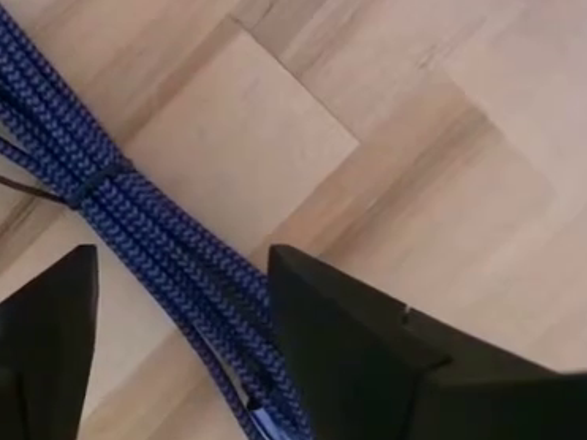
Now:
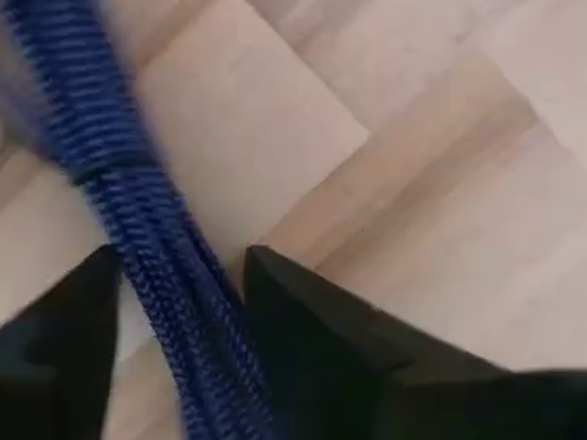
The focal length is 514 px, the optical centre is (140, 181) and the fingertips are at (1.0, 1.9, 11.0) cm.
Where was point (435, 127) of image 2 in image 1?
[411, 136]
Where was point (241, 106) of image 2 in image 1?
[251, 126]
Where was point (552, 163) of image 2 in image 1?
[508, 163]
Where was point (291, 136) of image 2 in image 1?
[295, 148]
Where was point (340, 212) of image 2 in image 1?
[338, 209]
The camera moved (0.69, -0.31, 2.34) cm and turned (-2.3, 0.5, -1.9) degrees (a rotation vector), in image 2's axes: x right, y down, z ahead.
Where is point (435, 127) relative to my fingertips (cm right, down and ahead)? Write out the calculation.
Same point in image 1: (411, 136)
Lens distortion: small
Corrected for the turn = (411, 136) rotated by (2.3, -0.5, 1.9) degrees = (408, 124)
Parallax in x = 408 - 435 = -27 px
Pixels from centre = 408 - 140 = 268 px
Depth = (focal length * move right - pixels from centre * move ahead) / parallax = (514 * 0.69 - 268 * 2.34) / (-27) = (354.66 - 627.12) / (-27) = -272.46 / (-27) = 10.1 cm
Right of the camera = (x - centre x) * depth / focal length = (435 - 140) * 10.1 / 514 = 5.8 cm
Down from the camera = (y - centre y) * depth / focal length = (127 - 181) * 10.1 / 514 = -1.1 cm
From the fingertips = (right, down, depth) - fingertips = (5.8, -1.1, 10.1) - (1.0, 1.9, 11.0) = (4.8, -3.0, -0.9) cm
Would closing now pinch that exact spot? no
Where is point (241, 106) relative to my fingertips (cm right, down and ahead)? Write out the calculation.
Same point in image 1: (251, 126)
Lens distortion: small
Corrected for the turn = (251, 126) rotated by (2.3, -0.5, 1.9) degrees = (249, 109)
Parallax in x = 249 - 241 = 8 px, too small to triangulate
Depth by eye ~ 10.1 cm
Right of the camera = (x - centre x) * depth / focal length = (241 - 140) * 10.1 / 514 = 2.0 cm
Down from the camera = (y - centre y) * depth / focal length = (106 - 181) * 10.1 / 514 = -1.5 cm
From the fingertips = (right, down, depth) - fingertips = (2.0, -1.5, 10.1) - (1.0, 1.9, 11.0) = (1.0, -3.4, -0.9) cm
Would closing now pinch that exact spot? no
